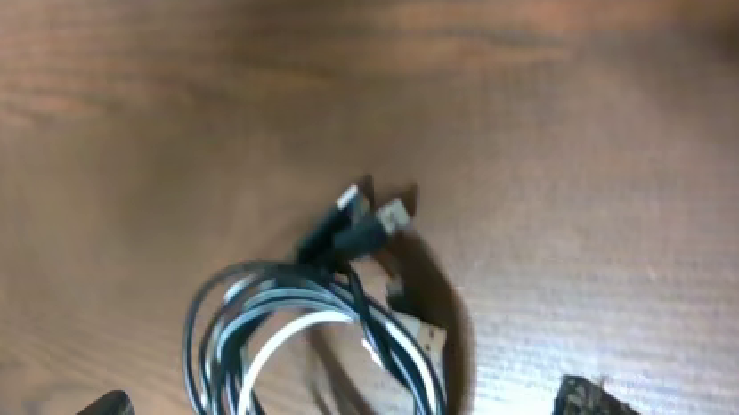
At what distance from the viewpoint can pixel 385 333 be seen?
0.23 m

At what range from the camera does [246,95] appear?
1.003 feet

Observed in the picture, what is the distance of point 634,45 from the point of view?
212 mm

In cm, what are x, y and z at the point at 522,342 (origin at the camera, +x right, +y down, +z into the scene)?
(5.9, 5.3, 22.7)

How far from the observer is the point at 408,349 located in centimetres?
23.1

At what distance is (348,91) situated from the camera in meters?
0.27

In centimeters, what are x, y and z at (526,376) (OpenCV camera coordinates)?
(6.0, 6.6, 22.6)

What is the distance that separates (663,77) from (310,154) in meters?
0.15

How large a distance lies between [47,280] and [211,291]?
0.553ft

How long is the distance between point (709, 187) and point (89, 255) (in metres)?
0.35

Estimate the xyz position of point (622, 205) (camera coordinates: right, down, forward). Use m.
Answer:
(0.089, 0.000, 0.212)

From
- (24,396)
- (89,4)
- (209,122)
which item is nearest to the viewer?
(209,122)

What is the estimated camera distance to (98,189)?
1.212 ft

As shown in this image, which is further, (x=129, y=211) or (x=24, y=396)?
(x=24, y=396)

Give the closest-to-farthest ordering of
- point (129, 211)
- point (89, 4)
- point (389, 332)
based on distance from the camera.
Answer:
point (389, 332)
point (129, 211)
point (89, 4)

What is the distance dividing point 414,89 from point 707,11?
0.356ft

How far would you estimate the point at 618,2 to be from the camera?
21.5 centimetres

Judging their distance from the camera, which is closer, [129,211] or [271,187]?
[271,187]

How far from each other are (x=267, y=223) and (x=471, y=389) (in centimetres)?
12.9

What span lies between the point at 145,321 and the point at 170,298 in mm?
28

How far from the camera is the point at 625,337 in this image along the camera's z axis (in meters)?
0.21

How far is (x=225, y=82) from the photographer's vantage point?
0.31 meters

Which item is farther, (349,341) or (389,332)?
(349,341)
